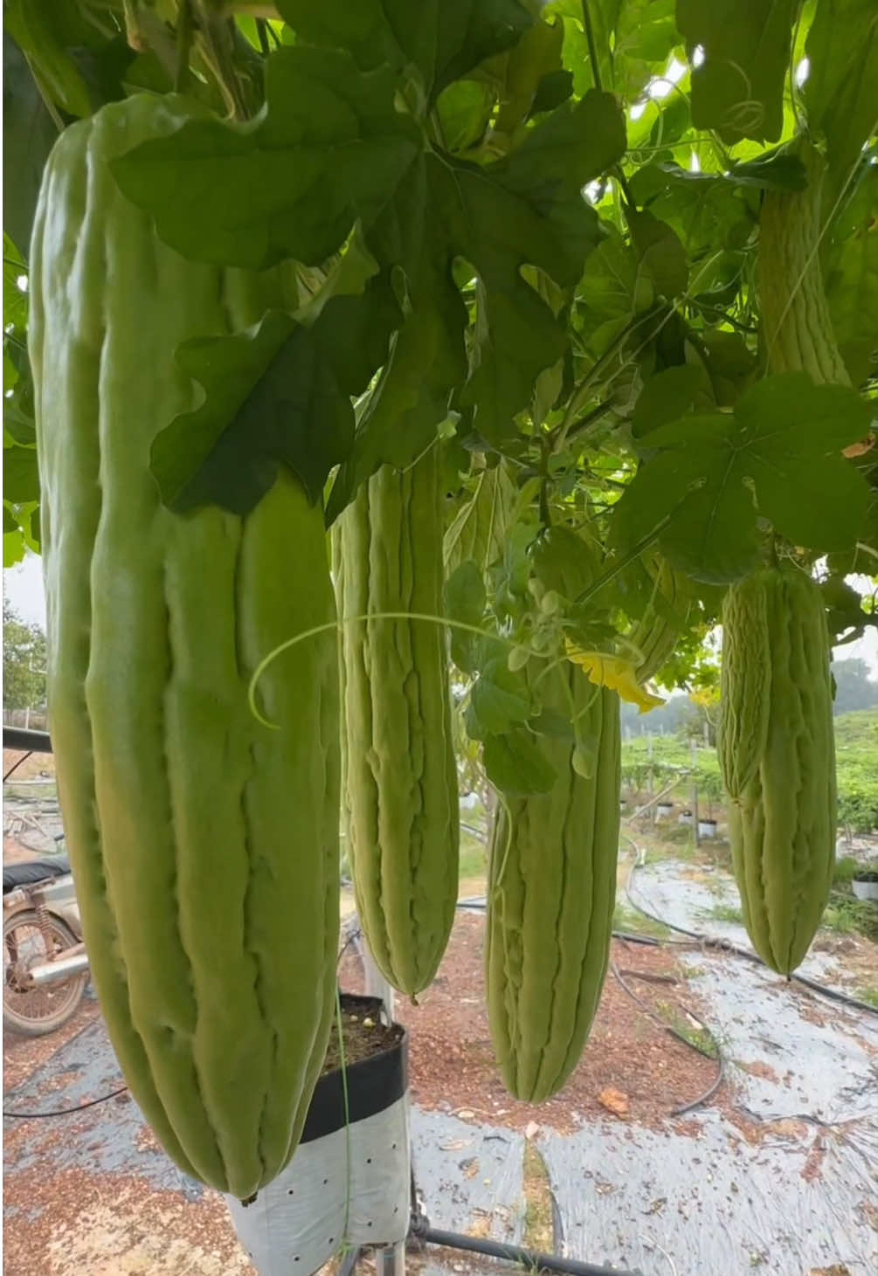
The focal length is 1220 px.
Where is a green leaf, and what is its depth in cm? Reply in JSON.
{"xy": [495, 254], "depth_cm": 38.9}
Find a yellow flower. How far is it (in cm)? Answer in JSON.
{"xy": [612, 675], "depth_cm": 47.2}
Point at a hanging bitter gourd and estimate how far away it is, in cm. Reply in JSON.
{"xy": [175, 684], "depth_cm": 31.8}
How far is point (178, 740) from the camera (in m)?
0.316
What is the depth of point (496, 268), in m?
0.392
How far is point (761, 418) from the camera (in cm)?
47.1
